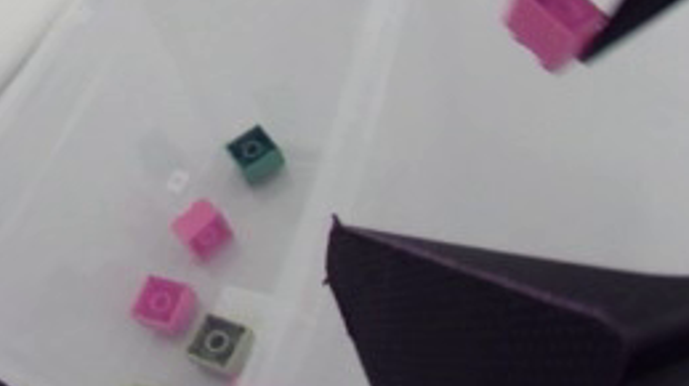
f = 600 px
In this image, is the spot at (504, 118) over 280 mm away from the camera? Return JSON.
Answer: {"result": true}
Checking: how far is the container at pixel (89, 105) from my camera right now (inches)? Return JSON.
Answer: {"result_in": 12.8}
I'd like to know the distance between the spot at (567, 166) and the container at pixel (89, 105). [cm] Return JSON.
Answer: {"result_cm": 32.1}
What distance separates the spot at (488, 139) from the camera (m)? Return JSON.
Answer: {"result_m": 0.431}
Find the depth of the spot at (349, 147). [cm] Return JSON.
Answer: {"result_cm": 22.9}
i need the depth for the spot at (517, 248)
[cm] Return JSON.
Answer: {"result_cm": 38.2}
